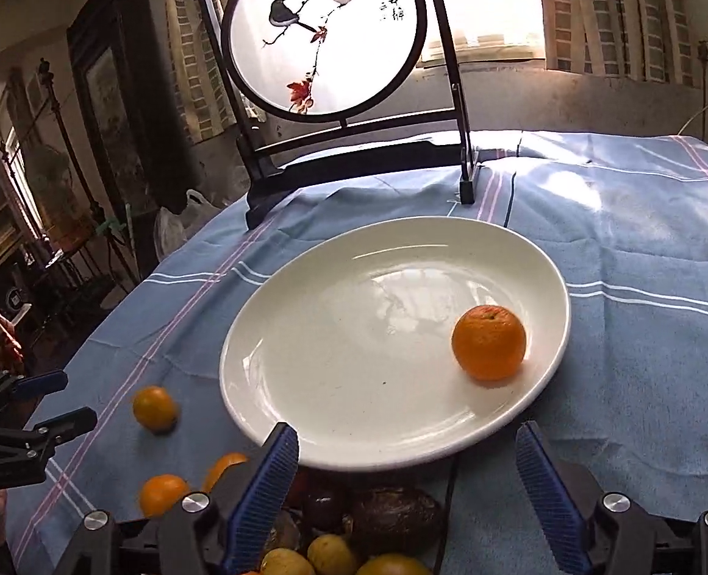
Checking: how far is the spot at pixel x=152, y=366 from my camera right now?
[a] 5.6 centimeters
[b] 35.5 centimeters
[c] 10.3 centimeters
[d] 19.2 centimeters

[b]

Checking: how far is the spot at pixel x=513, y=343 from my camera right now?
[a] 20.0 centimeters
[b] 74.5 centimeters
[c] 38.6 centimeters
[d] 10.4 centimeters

[a]

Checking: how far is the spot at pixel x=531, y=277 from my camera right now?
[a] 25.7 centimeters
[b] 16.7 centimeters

[a]

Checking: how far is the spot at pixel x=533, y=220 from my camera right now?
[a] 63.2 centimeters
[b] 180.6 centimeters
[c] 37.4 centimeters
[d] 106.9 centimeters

[c]

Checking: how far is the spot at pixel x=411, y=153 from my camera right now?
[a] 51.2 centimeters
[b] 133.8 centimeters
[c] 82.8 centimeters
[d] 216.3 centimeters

[a]

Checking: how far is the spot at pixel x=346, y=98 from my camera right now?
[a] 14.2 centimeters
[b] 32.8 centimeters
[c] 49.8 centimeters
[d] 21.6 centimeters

[c]

